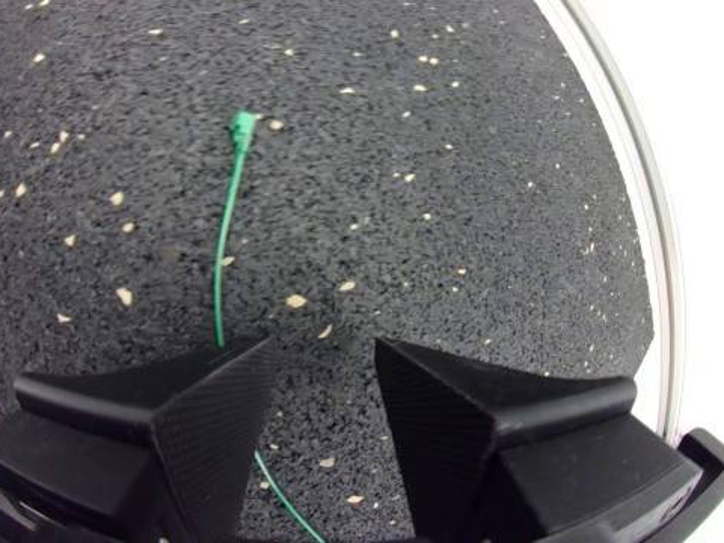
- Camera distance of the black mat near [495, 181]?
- About 160 mm.
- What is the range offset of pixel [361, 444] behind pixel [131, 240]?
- About 34 mm.
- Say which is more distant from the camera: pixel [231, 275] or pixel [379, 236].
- Pixel [379, 236].
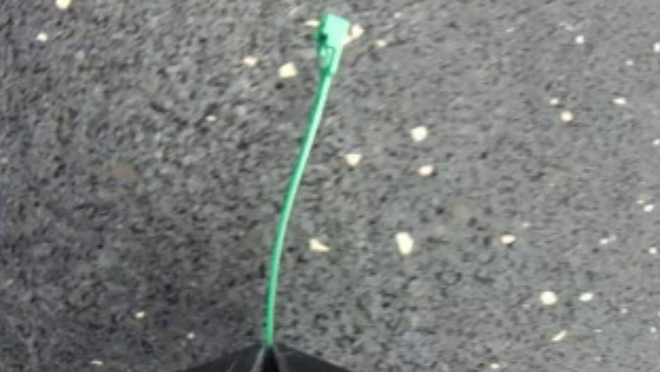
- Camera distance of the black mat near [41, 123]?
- About 116 mm.
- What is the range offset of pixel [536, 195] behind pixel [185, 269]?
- About 30 mm.
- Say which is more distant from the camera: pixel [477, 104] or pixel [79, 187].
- Pixel [477, 104].
